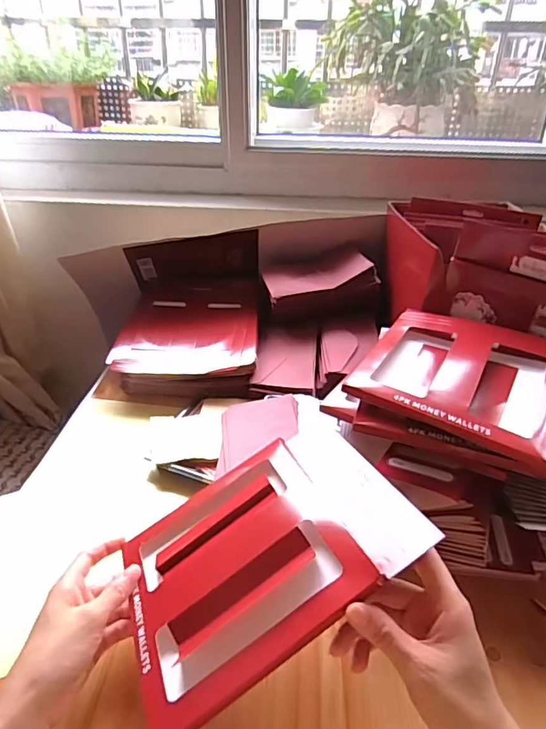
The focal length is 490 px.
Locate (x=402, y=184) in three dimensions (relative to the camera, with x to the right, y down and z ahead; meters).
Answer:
(0.235, -0.327, 0.884)

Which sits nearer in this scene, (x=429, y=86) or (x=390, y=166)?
(x=390, y=166)

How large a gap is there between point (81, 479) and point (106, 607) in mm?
261

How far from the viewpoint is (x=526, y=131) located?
4.344 feet

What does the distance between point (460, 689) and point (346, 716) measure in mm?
142

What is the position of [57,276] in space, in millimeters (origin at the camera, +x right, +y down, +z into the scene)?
(-456, -187, 1027)

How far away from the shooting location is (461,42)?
3.740 feet

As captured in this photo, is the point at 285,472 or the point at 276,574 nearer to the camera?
the point at 276,574

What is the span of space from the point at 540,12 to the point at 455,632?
1467mm

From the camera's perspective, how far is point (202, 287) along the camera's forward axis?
2.979 ft

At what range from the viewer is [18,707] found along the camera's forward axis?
0.332m

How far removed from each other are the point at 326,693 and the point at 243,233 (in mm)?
689

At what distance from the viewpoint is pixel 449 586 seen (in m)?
0.338

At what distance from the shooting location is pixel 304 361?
0.781 m

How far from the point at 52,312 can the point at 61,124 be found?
18.69 inches

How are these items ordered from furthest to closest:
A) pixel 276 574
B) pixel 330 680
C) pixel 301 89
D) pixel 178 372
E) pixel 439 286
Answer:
1. pixel 301 89
2. pixel 178 372
3. pixel 439 286
4. pixel 330 680
5. pixel 276 574

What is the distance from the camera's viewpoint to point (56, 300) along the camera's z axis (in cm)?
106.2

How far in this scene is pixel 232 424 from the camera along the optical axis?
2.139ft

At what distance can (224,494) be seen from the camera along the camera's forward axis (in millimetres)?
480

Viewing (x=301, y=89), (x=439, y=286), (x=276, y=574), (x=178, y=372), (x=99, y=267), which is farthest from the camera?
(x=301, y=89)

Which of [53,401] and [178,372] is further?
[53,401]

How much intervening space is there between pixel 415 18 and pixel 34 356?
108.9 cm

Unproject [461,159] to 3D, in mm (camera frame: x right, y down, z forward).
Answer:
(334, -364, 866)
